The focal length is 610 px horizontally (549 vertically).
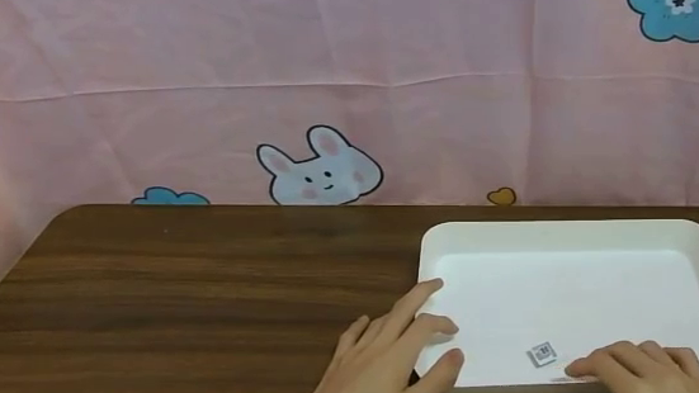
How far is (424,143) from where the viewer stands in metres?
0.597

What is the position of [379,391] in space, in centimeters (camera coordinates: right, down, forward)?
(2.0, 14.8, 42.6)

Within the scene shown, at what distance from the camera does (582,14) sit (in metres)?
0.481

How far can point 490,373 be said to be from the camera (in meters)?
0.549

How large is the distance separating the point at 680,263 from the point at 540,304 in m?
0.138

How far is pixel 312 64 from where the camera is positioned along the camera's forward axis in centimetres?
55.4

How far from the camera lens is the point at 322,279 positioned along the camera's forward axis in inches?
23.39

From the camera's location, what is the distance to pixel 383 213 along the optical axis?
0.658 metres

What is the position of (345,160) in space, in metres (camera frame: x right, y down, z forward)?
(-0.004, -0.040, 0.635)

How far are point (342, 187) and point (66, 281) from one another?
0.267 m

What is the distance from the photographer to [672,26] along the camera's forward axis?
1.547 ft

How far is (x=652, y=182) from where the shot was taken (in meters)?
0.587

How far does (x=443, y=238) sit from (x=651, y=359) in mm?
223

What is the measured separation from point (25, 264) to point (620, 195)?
595 millimetres

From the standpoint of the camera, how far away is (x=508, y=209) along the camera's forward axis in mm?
644

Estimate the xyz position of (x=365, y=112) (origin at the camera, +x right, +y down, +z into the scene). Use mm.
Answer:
(15, -87, 583)
